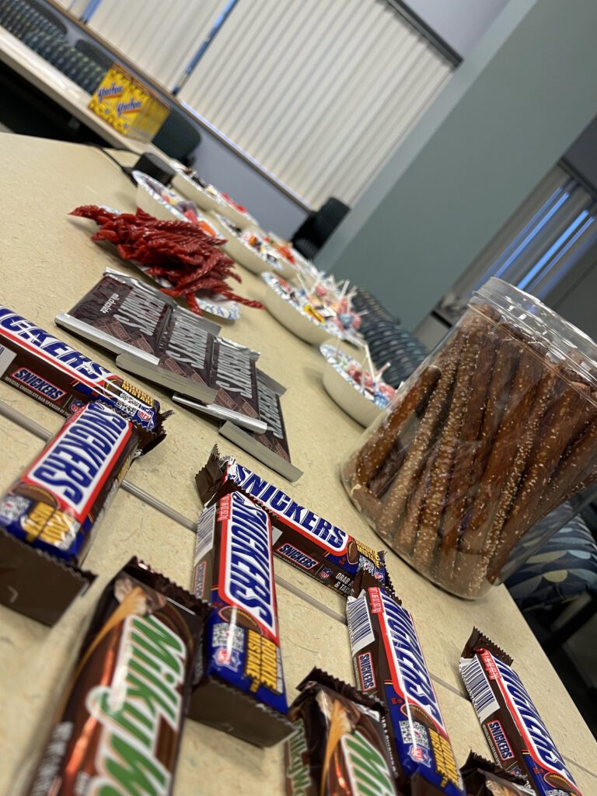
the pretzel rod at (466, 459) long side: 168 mm
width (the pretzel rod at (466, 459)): 14 mm
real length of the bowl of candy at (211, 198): 138 mm
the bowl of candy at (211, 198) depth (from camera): 1199 mm
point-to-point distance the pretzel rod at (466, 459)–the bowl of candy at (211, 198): 756 mm
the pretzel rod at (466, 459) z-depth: 553 mm
